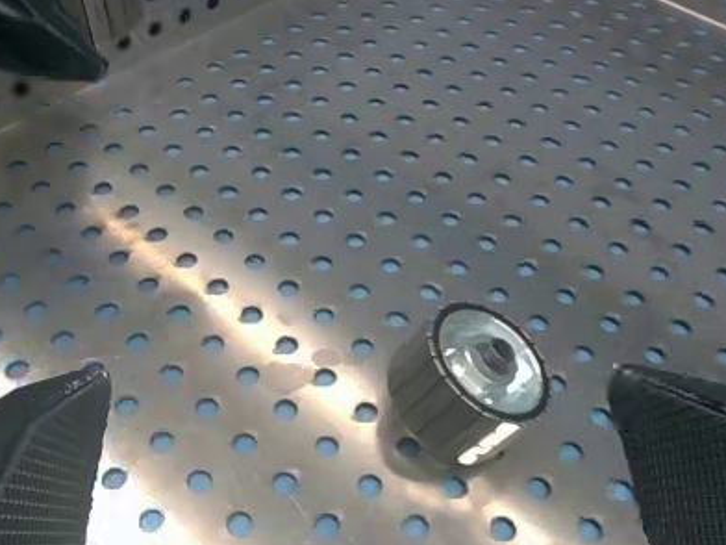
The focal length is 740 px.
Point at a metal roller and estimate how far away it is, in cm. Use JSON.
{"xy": [465, 384], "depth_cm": 18.8}
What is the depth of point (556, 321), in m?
0.248
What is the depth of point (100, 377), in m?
0.100
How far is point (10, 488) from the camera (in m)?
0.069
